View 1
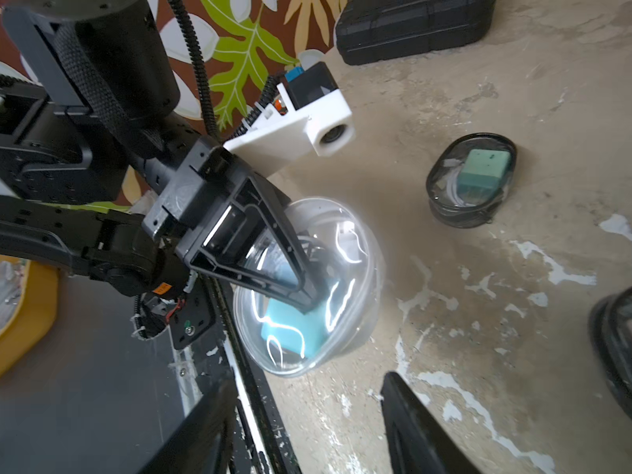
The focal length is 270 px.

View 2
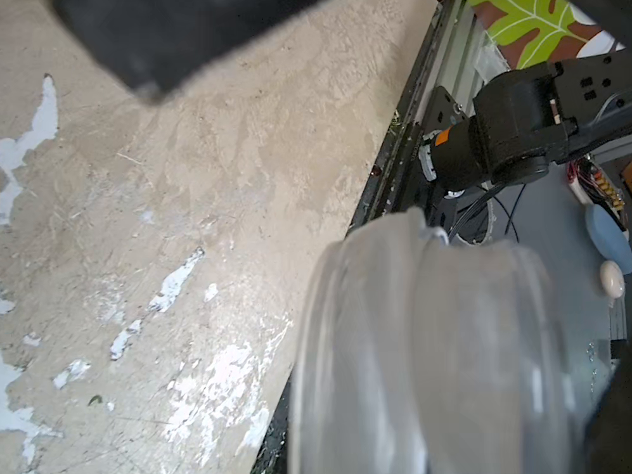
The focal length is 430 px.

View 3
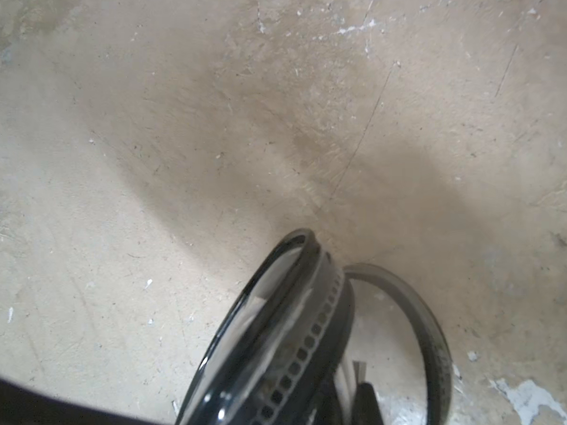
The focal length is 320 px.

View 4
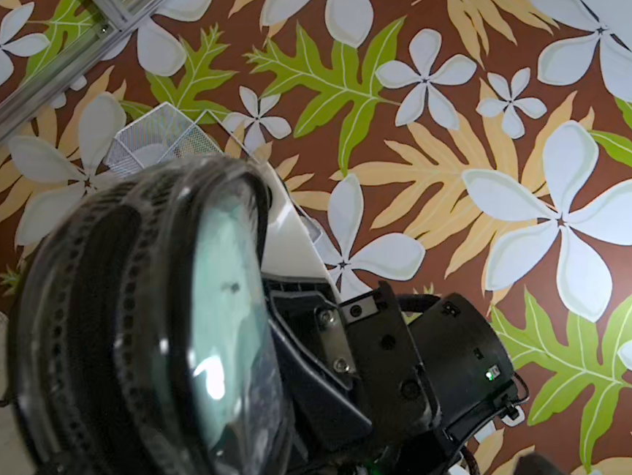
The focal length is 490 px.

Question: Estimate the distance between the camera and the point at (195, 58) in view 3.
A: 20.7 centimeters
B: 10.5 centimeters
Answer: A

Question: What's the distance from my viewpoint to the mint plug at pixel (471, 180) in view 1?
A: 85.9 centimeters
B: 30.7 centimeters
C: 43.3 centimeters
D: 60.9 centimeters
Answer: B

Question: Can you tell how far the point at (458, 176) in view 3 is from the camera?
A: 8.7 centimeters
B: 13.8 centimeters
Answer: B

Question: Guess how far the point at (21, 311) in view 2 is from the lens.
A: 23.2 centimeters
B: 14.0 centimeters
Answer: A

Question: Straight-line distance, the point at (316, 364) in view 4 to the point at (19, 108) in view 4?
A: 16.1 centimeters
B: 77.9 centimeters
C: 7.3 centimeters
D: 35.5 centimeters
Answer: B

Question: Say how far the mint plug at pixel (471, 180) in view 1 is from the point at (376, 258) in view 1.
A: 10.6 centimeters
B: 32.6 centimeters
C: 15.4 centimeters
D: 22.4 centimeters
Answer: D

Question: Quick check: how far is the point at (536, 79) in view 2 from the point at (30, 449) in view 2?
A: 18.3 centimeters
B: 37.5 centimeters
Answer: B

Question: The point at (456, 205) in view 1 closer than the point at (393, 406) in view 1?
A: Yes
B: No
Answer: B

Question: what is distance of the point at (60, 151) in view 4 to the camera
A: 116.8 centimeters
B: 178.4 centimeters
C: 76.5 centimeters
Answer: C

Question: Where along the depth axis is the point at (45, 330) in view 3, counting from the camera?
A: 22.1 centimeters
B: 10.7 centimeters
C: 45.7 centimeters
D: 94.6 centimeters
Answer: A

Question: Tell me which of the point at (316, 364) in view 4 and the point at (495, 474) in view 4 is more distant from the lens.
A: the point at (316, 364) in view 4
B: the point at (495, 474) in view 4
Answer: B

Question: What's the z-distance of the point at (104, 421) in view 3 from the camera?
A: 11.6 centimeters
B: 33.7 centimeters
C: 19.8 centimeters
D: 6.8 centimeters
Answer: D

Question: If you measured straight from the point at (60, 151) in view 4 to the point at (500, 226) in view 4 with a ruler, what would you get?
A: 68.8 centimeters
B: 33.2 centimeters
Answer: A

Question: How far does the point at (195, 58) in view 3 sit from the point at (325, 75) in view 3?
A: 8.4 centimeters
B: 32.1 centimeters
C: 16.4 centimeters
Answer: A

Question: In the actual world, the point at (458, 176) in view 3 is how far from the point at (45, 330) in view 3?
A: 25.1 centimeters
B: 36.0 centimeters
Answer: A

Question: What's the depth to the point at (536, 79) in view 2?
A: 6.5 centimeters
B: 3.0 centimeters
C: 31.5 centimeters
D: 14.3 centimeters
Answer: C

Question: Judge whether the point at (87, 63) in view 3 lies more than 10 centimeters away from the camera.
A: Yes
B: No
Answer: A

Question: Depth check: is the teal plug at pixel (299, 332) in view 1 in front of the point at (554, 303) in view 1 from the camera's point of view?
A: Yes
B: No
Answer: A

